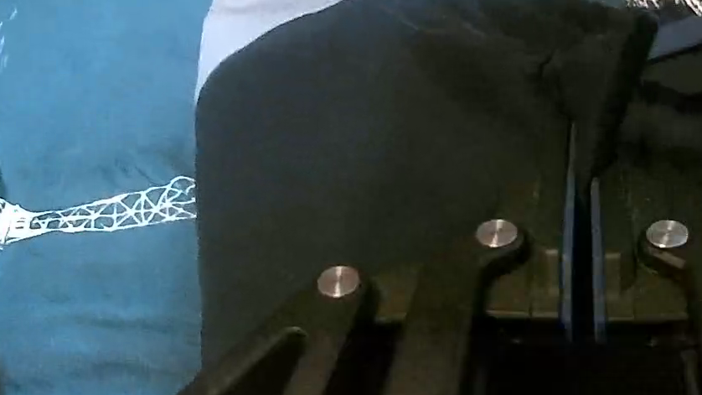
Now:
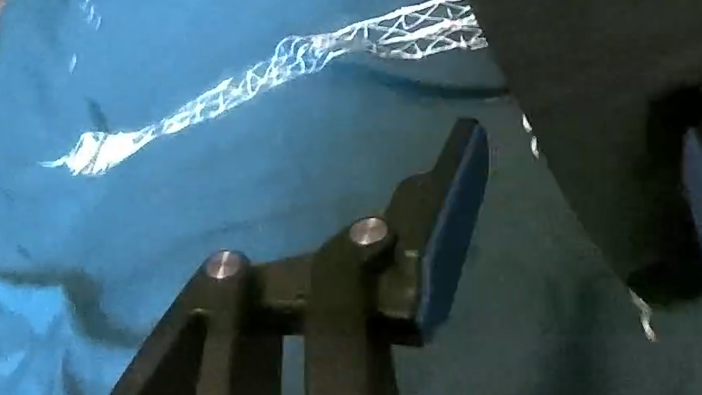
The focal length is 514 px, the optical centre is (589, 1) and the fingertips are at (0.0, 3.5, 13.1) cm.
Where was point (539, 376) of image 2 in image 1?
out of view
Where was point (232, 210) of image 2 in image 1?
[124, 343]
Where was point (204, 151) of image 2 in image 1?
[96, 266]
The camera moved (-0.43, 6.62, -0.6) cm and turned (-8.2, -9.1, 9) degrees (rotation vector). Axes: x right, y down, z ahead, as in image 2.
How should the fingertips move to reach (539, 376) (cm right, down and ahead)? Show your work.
In image 1: out of view, so can't triangulate
Depth ≈ 11.8 cm
Right of the camera ≈ -1.4 cm
Down from the camera ≈ 10.7 cm
From the fingertips = (right, down, depth) − fingertips = (-1.4, 10.7, 11.8) − (0.0, 3.5, 13.1) = (-1.4, 7.2, -1.3) cm
Between the fingers? no
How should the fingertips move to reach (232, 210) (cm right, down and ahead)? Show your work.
In image 1: (124, 343)
Lens distortion: too large to triangulate
Depth ≈ 16.4 cm
Right of the camera ≈ -15.0 cm
Down from the camera ≈ 8.8 cm
From the fingertips = (right, down, depth) − fingertips = (-15.0, 8.8, 16.4) − (0.0, 3.5, 13.1) = (-15.0, 5.3, 3.3) cm
Between the fingers? no
